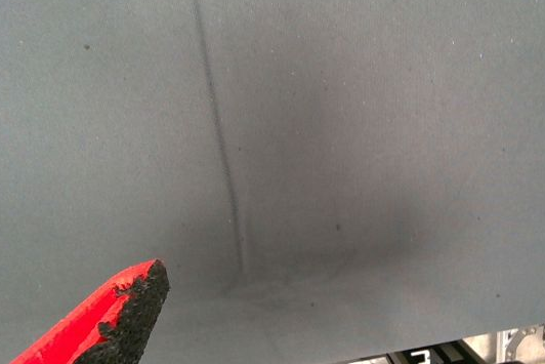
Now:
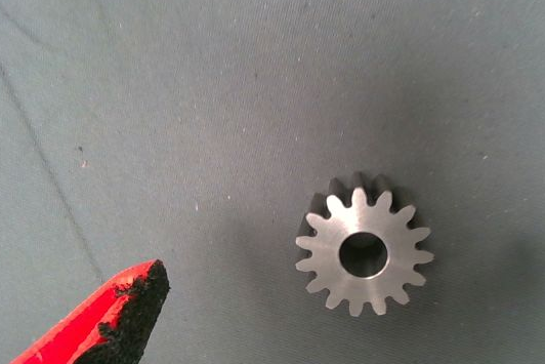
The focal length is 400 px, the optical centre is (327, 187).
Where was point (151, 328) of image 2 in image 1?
on the gripper
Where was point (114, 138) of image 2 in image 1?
out of view
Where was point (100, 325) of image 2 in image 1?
on the gripper
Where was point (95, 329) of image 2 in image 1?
on the gripper
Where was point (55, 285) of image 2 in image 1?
out of view
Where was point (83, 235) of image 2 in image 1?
out of view
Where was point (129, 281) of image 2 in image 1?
on the gripper
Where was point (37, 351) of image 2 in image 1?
on the gripper
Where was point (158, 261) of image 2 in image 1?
on the gripper
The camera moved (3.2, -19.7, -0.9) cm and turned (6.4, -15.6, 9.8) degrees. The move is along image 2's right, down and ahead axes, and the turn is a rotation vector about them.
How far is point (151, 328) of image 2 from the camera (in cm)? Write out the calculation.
In image 1: it moves with the camera, so can't triangulate
Estimated depth ~ 8.7 cm
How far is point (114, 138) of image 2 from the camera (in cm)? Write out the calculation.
In image 1: out of view, so can't triangulate
Estimated depth ~ 14.0 cm
